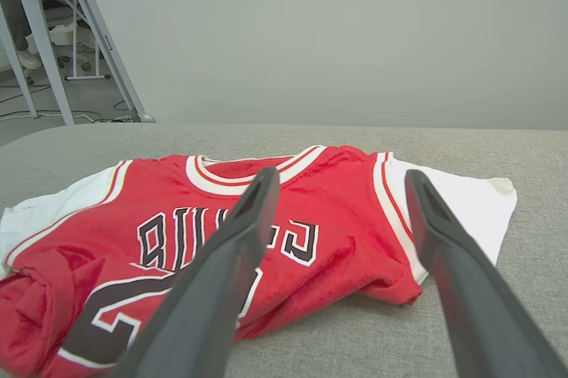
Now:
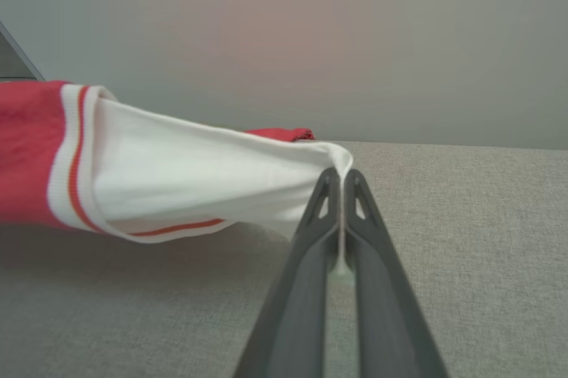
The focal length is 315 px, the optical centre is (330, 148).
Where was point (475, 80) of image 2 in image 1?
[510, 90]
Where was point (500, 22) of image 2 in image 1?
[527, 45]
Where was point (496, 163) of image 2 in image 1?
[538, 130]
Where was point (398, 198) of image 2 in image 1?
[474, 146]
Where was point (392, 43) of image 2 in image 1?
[446, 63]
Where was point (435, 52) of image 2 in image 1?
[479, 69]
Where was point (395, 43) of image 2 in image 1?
[448, 63]
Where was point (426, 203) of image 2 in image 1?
[495, 147]
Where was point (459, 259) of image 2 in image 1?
[525, 171]
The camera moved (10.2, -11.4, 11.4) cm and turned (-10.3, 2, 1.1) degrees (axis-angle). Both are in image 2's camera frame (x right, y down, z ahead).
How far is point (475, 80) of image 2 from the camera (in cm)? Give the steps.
Same point in image 1: (510, 90)
Lens distortion: small
Corrected for the turn = (510, 90) rotated by (10.3, -2, -1.1) degrees = (503, 27)
Parallax in y = 27 − 80 = -53 px
Pixels from centre = 27 − 148 = -121 px
Depth = (focal length × move down − pixels from centre × move ahead) ÷ parallax = (315 × (-11.4) − (-121) × 11.4) ÷ (-53) = (-3591 − (-1379.4)) ÷ (-53) = -2211.6 ÷ (-53) = 41.7 cm
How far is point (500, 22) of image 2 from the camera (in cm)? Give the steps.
Same point in image 1: (527, 45)
Lens distortion: small
Corrected for the turn = (527, 45) rotated by (10.3, -2, -1.1) degrees = (524, -23)
Parallax in y = -23 − 22 = -45 px
Pixels from centre = -23 − 148 = -171 px
Depth = (focal length × move down − pixels from centre × move ahead) ÷ parallax = (315 × (-11.4) − (-171) × 11.4) ÷ (-45) = (-3591 − (-1949.4)) ÷ (-45) = -1641.6 ÷ (-45) = 36.5 cm
